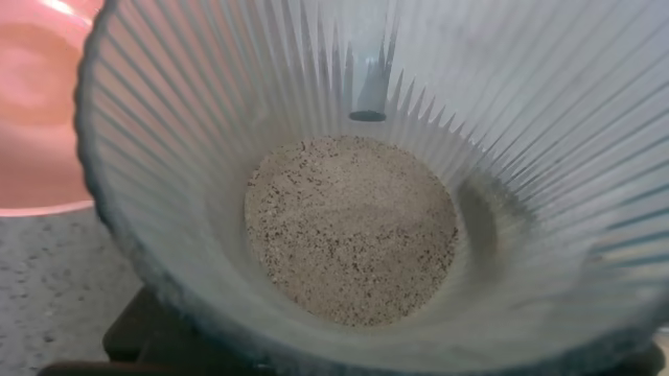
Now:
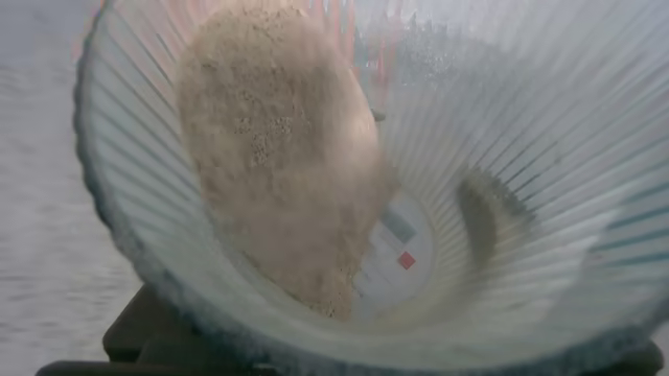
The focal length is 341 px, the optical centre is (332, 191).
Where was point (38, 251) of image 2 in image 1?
out of view
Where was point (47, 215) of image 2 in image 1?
out of view
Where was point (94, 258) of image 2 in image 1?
out of view
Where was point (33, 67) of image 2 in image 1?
out of view
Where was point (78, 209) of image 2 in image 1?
out of view
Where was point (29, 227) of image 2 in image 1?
out of view
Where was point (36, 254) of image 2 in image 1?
out of view
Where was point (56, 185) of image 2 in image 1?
out of view
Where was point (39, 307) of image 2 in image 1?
out of view
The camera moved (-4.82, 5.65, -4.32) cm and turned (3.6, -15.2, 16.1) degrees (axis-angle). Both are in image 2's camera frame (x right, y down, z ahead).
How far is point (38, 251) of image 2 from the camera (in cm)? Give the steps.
In image 1: out of view, so can't triangulate
Depth by eye ≈ 18.7 cm
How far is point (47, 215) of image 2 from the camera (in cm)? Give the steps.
In image 1: out of view, so can't triangulate
Depth by eye ≈ 19.3 cm
